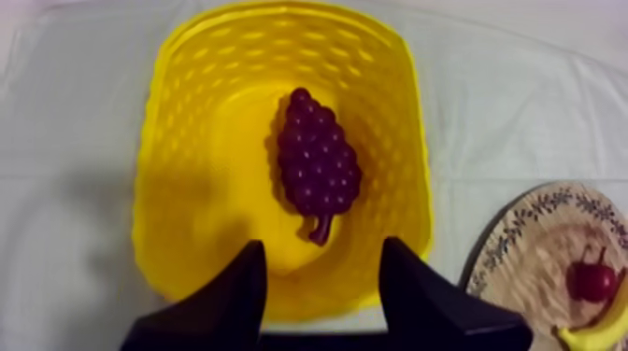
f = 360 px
Prompt: Taking depth into account, what's the distance between the woven yellow plastic basket at (178, 121) and the spot at pixel (468, 222)?
Response: Measured point to point, the woven yellow plastic basket at (178, 121) and the spot at pixel (468, 222) are 291mm apart.

Prompt: I'm trying to figure out if the woven yellow plastic basket at (178, 121) or the spot at pixel (468, 222) is closer to the camera. Which?
Response: Between the woven yellow plastic basket at (178, 121) and the spot at pixel (468, 222), the one that comes first in depth is the woven yellow plastic basket at (178, 121).

Prompt: depth of the spot at pixel (355, 46)
Response: Looking through the camera, the spot at pixel (355, 46) is about 291mm away.

